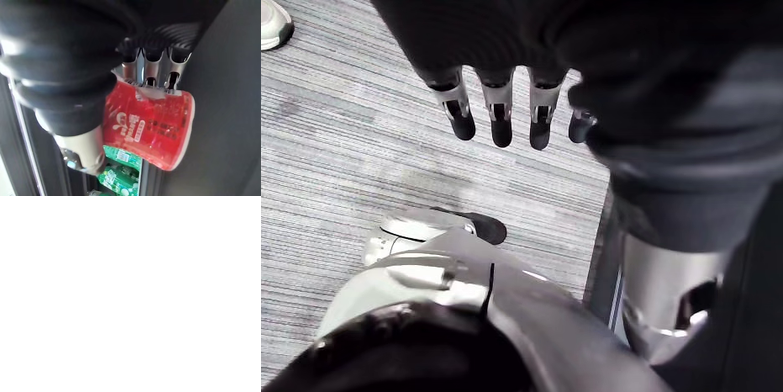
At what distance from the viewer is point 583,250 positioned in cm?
63.3

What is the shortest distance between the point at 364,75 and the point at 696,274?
2.184 ft

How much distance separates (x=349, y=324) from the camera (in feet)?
0.27

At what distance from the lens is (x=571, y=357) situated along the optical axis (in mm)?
75

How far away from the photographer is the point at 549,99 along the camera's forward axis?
0.15 m

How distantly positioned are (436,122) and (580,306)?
1.849ft

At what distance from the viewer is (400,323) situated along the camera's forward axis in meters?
0.08

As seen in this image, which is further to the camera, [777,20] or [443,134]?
[443,134]

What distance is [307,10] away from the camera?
1.734 feet

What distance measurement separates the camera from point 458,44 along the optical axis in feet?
0.27

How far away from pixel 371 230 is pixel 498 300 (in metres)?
0.53

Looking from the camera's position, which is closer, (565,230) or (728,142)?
(728,142)

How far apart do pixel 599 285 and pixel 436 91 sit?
57.6 centimetres

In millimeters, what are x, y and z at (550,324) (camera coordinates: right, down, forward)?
(10, 43, 84)

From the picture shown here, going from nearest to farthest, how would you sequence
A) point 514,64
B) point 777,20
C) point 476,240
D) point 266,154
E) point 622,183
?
point 777,20, point 622,183, point 514,64, point 476,240, point 266,154

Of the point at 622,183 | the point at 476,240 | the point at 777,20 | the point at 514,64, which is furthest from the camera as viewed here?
the point at 476,240

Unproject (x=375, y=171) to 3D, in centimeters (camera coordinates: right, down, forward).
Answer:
(-30.2, -5.1, 54.1)

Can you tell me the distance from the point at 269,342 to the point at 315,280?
0.13 meters

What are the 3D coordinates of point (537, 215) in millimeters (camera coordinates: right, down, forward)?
(40, 48, 615)

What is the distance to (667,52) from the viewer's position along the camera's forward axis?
0.05m

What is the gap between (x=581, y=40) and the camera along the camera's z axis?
0.06 metres

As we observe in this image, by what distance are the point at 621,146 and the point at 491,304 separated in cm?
6.8
